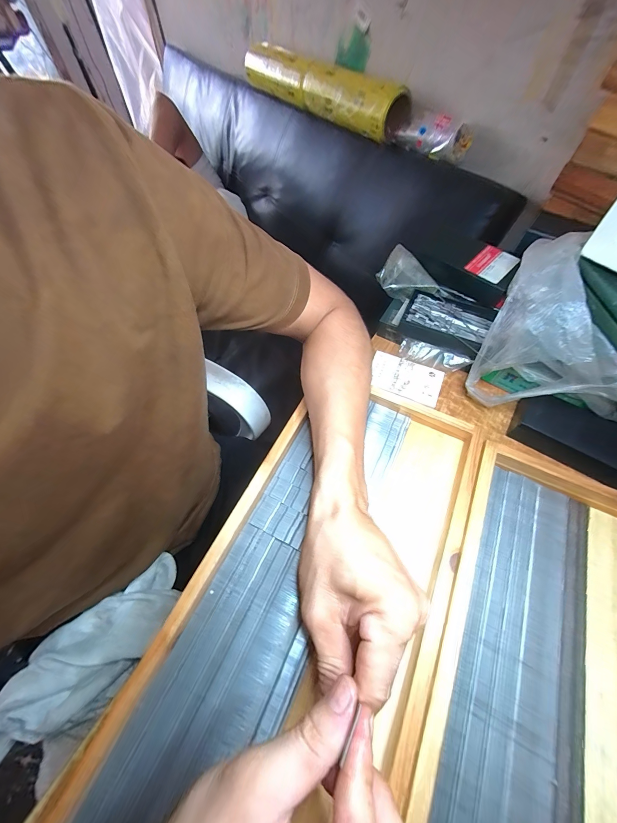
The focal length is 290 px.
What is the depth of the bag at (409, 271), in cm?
39.0
